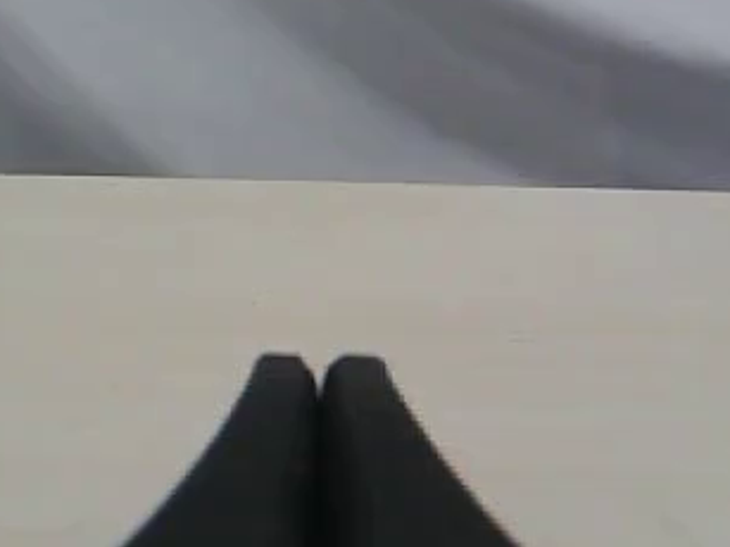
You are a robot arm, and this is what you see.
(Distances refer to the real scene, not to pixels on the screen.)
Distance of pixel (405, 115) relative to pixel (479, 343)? Roughly 34.0 centimeters in a straight line.
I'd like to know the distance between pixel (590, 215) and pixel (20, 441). Close to 35.3 centimeters.
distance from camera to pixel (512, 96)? It's about 85.1 centimeters away.
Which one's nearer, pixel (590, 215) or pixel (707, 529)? Pixel (707, 529) is closest.
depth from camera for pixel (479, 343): That's 55.8 centimeters.
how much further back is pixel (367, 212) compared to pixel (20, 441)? Around 19.8 centimeters deeper.
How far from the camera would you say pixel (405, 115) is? Maybe 86.4 centimeters.
